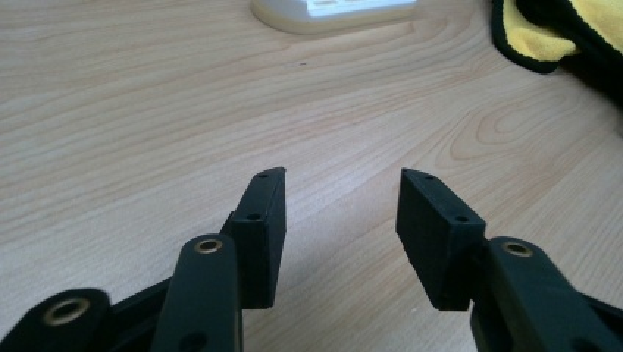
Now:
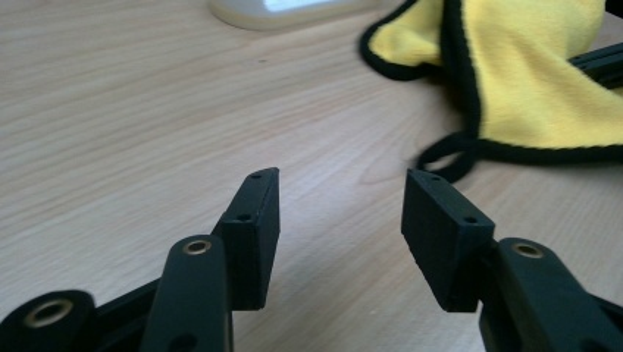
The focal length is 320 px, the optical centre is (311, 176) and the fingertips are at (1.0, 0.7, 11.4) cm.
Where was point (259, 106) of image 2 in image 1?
[301, 107]
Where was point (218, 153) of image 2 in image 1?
[264, 149]
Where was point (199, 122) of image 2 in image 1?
[245, 119]
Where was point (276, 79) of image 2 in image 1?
[317, 82]
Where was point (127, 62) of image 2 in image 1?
[176, 57]
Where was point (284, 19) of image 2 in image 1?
[322, 24]
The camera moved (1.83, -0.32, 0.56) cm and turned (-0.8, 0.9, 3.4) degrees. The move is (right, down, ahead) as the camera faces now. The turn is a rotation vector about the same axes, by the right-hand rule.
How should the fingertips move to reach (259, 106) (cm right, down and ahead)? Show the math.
Same point in image 1: (301, 107)
Lens distortion: small
Without the rotation = (301, 107) rotated by (0.8, -0.9, -3.4) degrees = (292, 103)
Parallax in x = 292 - 259 = 33 px
Pixels from centre = 292 - 311 = -19 px
Depth = (focal length · move right - pixels from centre · move ahead) / parallax = (320 · 1.83 - (-19) · 0.56) / 33 = (585.6 - (-10.64)) / 33 = 596.24 / 33 = 18.1 cm
Right of the camera = (x - centre x) · depth / focal length = (259 - 311) · 18.1 / 320 = -2.9 cm
Down from the camera = (y - centre y) · depth / focal length = (106 - 176) · 18.1 / 320 = -4.0 cm
From the fingertips = (right, down, depth) - fingertips = (-2.9, -4.0, 18.1) - (1.0, 0.7, 11.4) = (-3.9, -4.7, 6.7) cm
Between the fingers? no
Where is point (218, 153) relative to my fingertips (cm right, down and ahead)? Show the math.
Same point in image 1: (264, 149)
Lens distortion: small
Without the rotation = (264, 149) rotated by (0.8, -0.9, -3.4) degrees = (257, 147)
Parallax in x = 257 - 218 = 39 px
Pixels from centre = 257 - 311 = -54 px
Depth = (focal length · move right - pixels from centre · move ahead) / parallax = (320 · 1.83 - (-54) · 0.56) / 39 = (585.6 - (-30.24)) / 39 = 615.84 / 39 = 15.8 cm
Right of the camera = (x - centre x) · depth / focal length = (218 - 311) · 15.8 / 320 = -4.6 cm
Down from the camera = (y - centre y) · depth / focal length = (153 - 176) · 15.8 / 320 = -1.1 cm
From the fingertips = (right, down, depth) - fingertips = (-4.6, -1.1, 15.8) - (1.0, 0.7, 11.4) = (-5.6, -1.8, 4.4) cm
Between the fingers? no
